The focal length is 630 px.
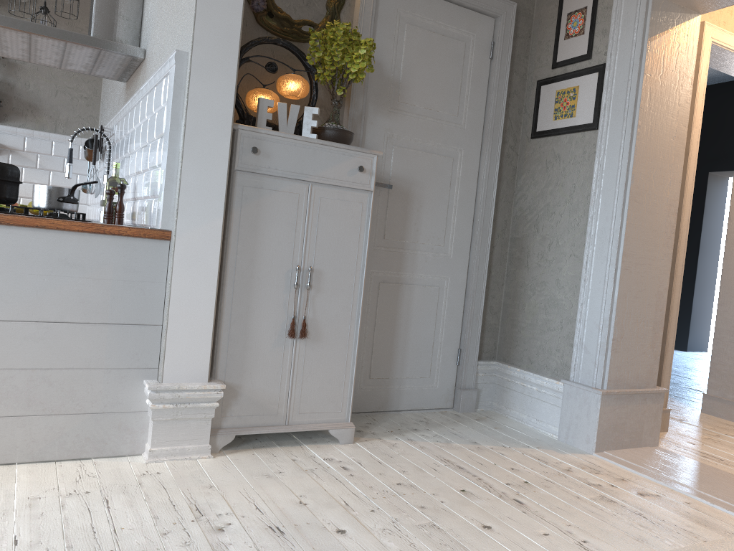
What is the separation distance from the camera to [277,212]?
2570 mm

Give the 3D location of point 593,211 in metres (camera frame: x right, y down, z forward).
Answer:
(0.99, -0.32, 3.16)

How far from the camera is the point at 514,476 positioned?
8.50 ft

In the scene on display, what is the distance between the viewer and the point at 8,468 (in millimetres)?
2146

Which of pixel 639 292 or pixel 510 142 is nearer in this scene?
pixel 639 292

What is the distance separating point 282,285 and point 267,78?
3.30 feet

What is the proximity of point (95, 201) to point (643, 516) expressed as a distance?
4.09 meters

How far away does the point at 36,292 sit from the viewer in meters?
2.17

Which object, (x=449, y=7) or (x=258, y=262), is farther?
(x=449, y=7)

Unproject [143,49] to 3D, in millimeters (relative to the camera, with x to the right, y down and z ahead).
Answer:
(-1290, -1160, 3258)

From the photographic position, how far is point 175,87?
2335 millimetres

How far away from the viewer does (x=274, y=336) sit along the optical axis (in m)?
2.61

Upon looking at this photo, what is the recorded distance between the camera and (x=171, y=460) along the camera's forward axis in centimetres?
237

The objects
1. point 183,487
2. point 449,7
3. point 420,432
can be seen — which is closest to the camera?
point 183,487

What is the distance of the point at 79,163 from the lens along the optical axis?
5173mm

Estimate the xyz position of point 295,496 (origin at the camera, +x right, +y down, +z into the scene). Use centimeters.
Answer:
(-34, 75, 216)

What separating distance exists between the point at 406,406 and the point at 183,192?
172cm

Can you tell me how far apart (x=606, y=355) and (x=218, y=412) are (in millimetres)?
1803

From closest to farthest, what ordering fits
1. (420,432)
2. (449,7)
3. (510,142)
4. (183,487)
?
(183,487), (420,432), (449,7), (510,142)

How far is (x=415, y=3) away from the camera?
3248 mm

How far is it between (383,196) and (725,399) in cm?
266

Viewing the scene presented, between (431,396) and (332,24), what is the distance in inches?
77.6

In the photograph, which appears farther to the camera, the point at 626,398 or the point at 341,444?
the point at 626,398
